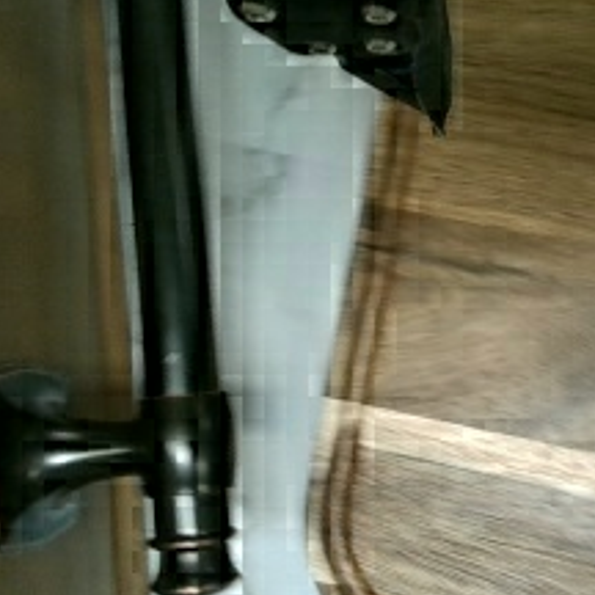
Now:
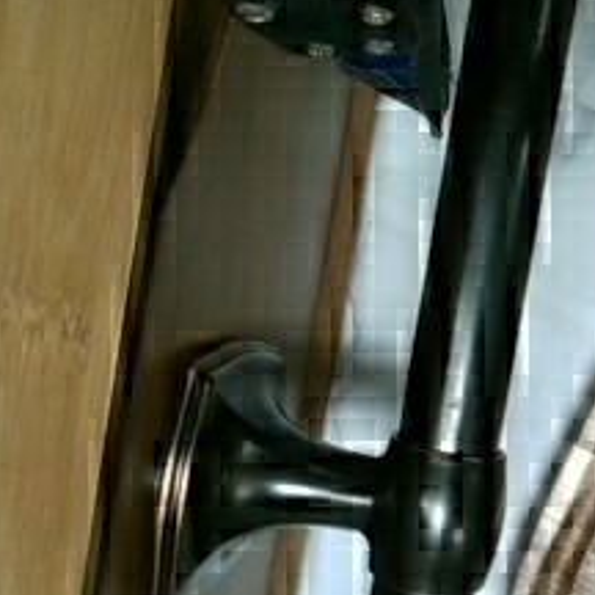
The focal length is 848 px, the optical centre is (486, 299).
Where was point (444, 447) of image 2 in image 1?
[172, 392]
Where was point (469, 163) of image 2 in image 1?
[145, 200]
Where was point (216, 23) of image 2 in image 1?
out of view
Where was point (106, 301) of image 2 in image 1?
out of view
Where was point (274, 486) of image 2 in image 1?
[59, 454]
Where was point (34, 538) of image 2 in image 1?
out of view
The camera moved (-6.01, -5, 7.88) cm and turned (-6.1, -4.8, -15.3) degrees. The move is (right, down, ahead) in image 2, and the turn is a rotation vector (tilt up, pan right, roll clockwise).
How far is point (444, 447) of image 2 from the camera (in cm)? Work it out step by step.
Match in image 1: (172, 392)
Lens distortion: small
Without the rotation = (172, 392) rotated by (6.1, 4.8, 15.3) degrees = (249, 227)
Parallax in y = 227 − 447 = -220 px
Pixels from centre = 227 − 299 = -72 px
Depth = (focal length × move down − pixels from centre × move ahead) / parallax = (848 × (-5) − (-72) × 7.88) / (-220) = (-4240 − (-567.36)) / (-220) = -3672.64 / (-220) = 16.7 cm
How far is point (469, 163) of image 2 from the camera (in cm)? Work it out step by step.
Match in image 1: (145, 200)
Lens distortion: small
Without the rotation = (145, 200) rotated by (6.1, 4.8, 15.3) degrees = (267, 35)
Parallax in x = 267 − 469 = -202 px
Pixels from centre = 267 − 486 = -219 px
Depth = (focal length × move right − pixels from centre × move ahead) / parallax = (848 × (-6.01) − (-219) × 7.88) / (-202) = (-5096.48 − (-1725.72)) / (-202) = -3370.76 / (-202) = 16.7 cm
